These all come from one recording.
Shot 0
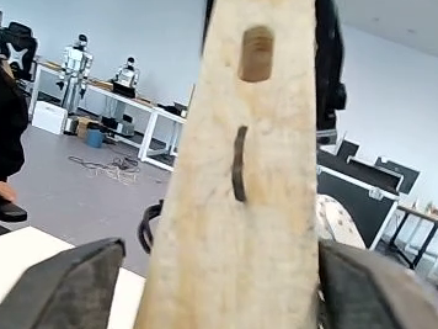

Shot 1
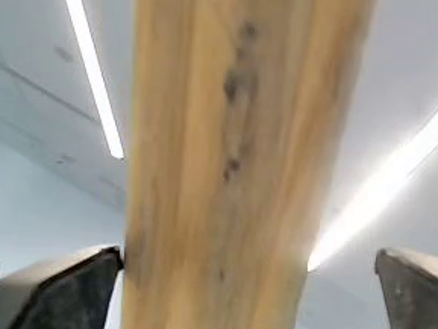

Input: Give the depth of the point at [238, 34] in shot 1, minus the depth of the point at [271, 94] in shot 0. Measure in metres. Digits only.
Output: -0.028
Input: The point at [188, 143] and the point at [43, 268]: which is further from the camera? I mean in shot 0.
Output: point at [188, 143]
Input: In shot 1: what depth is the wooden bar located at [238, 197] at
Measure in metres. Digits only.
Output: 0.087
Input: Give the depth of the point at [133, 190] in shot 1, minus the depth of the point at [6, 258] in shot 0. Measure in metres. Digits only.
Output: -0.510
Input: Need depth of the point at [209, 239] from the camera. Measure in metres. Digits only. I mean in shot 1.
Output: 0.090
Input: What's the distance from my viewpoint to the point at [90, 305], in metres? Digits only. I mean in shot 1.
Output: 0.082
